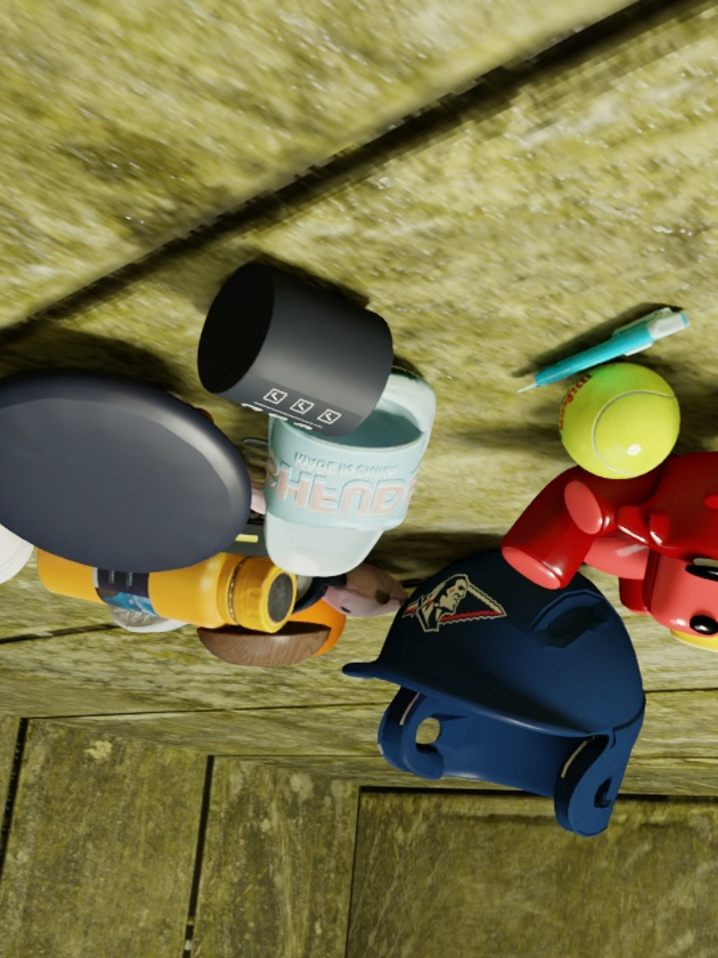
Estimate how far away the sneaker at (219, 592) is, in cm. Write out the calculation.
Edge pixels: (92, 579), (320, 597)
Actual size parallel to the image plane: about 21.6 cm
Size in pixels = sqrt((320 - 92)^2 + (597 - 579)^2) = 229 px
Focal length: about 1220 px
Distance = focal length * actual size / size in pixels = 1220 * 21.6 / 229 = 115.1 cm
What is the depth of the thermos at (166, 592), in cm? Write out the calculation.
Edge pixels: (38, 576), (296, 592)
Actual size parallel to the image plane: about 22.6 cm
Size in pixels = sqrt((296 - 38)^2 + (592 - 576)^2) = 258 px
Distance = focal length * actual size / size in pixels = 1220 * 22.6 / 258 = 106.9 cm
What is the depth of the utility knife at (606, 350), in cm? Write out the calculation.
Edge pixels: (521, 391), (684, 312)
Actual size parallel to the image plane: about 10.0 cm
Size in pixels = sqrt((684 - 521)^2 + (391 - 312)^2) = 181 px
Distance = focal length * actual size / size in pixels = 1220 * 10.0 / 181 = 67.4 cm
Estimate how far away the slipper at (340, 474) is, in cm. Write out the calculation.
Edge pixels: (419, 376), (278, 565)
Actual size parallel to the image plane: about 15.4 cm
Size in pixels = sqrt((419 - 278)^2 + (565 - 376)^2) = 236 px
Distance = focal length * actual size / size in pixels = 1220 * 15.4 / 236 = 79.6 cm
